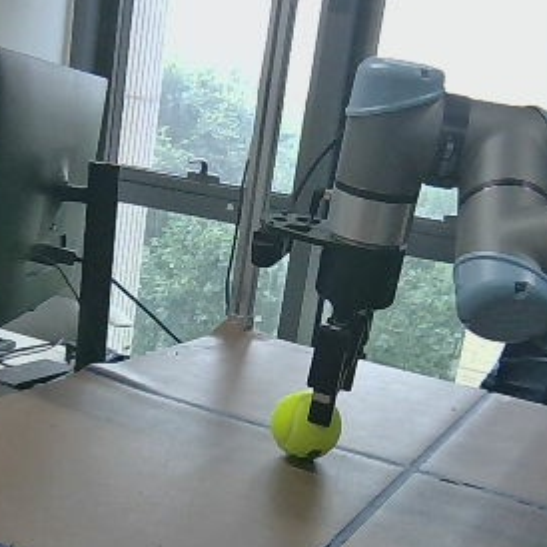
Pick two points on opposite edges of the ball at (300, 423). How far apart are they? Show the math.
Physical size ≈ 6.5 cm
Edge pixels: (278, 407), (333, 447)
Size in the image = √((333 - 278)² + (447 - 407)²) = 68 px
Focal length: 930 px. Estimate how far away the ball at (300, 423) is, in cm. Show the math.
Distance = focal length · physical size / size in the image = 930 · 6.5 / 68 = 88.9 cm
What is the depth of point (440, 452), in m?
0.993
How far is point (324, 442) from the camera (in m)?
0.883
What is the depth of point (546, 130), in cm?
74.6
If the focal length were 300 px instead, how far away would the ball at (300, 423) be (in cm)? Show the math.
Distance = focal length · physical size / size in the image = 300 · 6.5 / 68 = 28.7 cm
